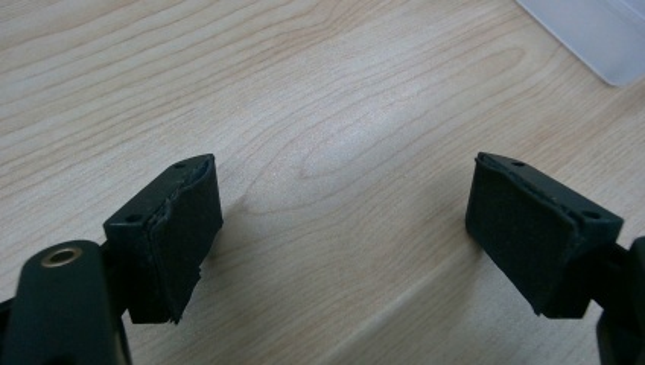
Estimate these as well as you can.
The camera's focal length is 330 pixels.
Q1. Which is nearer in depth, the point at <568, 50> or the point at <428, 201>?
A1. The point at <428, 201>

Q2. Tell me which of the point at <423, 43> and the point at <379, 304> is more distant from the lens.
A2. The point at <423, 43>

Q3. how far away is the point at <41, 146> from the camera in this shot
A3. 11.1cm

